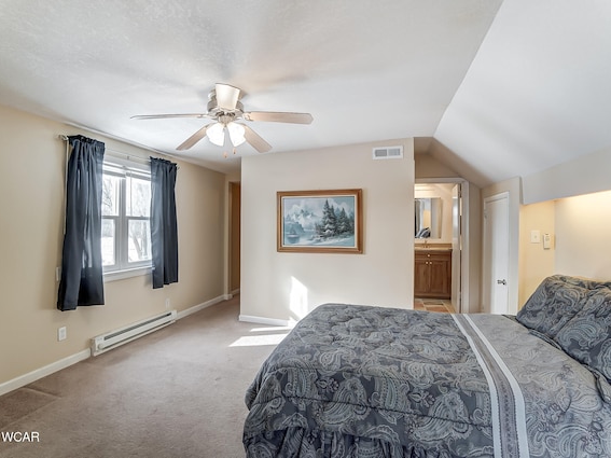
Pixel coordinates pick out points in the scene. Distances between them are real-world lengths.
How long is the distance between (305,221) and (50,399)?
123 inches

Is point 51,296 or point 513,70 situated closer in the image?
point 513,70

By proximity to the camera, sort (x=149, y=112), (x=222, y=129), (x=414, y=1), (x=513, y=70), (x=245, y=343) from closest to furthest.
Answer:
(x=414, y=1) < (x=513, y=70) < (x=222, y=129) < (x=149, y=112) < (x=245, y=343)

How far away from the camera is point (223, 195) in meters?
5.72

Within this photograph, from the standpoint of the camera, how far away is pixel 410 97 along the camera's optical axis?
251 centimetres

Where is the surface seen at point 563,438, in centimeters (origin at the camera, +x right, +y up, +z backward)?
(107, -87, -125)

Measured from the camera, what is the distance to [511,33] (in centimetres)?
158

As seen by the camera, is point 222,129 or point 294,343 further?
point 222,129

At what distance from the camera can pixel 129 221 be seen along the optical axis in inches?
151

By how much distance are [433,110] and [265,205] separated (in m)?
2.52

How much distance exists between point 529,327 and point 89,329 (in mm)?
4127

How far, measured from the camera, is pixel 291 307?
4248 millimetres

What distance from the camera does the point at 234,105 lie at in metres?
2.19

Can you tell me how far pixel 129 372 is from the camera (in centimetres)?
286

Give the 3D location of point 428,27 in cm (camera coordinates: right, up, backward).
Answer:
(66, 109, -160)

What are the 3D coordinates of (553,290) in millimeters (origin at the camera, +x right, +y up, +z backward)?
(1758, -436, -2117)

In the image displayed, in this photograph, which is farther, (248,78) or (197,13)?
(248,78)

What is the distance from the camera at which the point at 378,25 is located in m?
1.58

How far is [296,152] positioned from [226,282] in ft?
9.90

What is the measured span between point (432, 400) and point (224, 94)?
2219 mm

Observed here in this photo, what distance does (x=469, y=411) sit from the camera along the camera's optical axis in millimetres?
1333

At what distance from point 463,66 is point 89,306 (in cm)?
413

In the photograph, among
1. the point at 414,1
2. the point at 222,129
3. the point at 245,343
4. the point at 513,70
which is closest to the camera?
the point at 414,1
